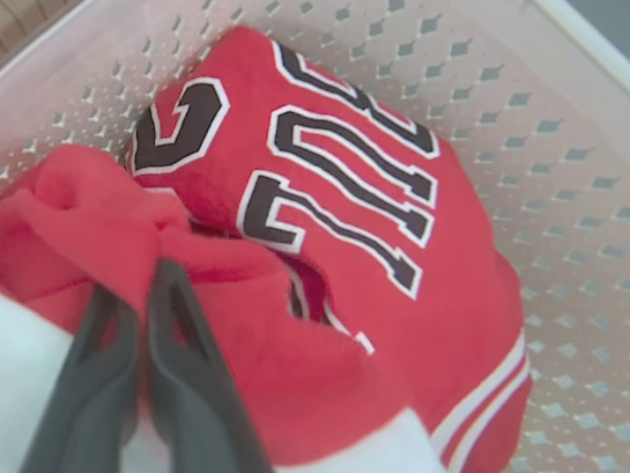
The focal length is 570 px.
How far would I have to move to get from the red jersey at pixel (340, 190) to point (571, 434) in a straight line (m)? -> approximately 0.117 m
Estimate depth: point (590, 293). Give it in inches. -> approximately 8.0 in
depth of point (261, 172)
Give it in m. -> approximately 0.157 m
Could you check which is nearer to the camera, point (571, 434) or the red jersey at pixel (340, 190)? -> the red jersey at pixel (340, 190)
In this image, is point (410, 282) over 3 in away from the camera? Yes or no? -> yes
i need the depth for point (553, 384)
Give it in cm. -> approximately 22.1 cm
